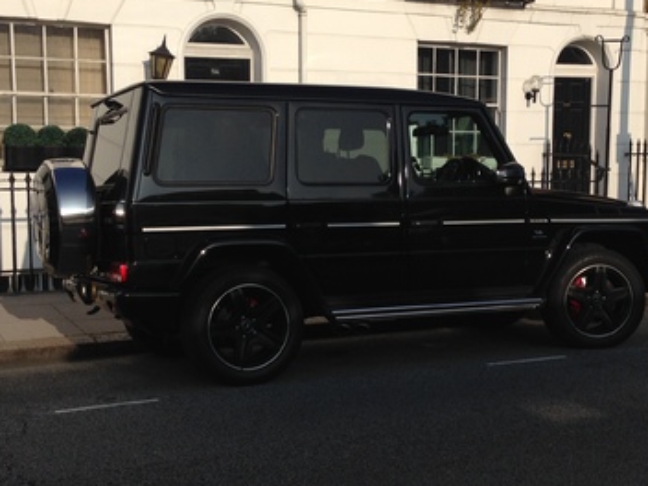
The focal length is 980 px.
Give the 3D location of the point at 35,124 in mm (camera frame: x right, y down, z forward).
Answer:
(-3694, -1528, 12769)

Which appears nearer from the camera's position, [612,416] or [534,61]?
[612,416]

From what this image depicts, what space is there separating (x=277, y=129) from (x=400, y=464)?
2.95 m

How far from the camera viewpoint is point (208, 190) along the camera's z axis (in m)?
7.10

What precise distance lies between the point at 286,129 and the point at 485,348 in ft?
8.85

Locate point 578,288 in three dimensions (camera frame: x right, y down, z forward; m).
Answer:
(2.18, 0.39, 8.29)

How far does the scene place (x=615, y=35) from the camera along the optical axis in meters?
15.6

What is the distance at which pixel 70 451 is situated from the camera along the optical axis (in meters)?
5.74

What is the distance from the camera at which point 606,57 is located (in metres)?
15.5

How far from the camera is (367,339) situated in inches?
357

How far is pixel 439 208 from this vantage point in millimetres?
7695

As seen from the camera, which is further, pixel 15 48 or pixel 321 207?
pixel 15 48

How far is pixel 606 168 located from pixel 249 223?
9539 millimetres

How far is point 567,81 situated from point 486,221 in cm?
873

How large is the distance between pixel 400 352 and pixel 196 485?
11.9 feet

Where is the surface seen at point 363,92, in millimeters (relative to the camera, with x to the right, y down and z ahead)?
(309, -1167, 7600)

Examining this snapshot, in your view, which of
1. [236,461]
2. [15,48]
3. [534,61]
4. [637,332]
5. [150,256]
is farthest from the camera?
[534,61]

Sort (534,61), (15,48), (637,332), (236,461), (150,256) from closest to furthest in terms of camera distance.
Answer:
(236,461) → (150,256) → (637,332) → (15,48) → (534,61)

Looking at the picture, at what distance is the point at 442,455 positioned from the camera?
5453 mm

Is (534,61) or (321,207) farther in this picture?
(534,61)

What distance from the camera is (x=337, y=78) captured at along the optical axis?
45.8ft

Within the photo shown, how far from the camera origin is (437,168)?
305 inches

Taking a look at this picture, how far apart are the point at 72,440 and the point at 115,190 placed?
192cm
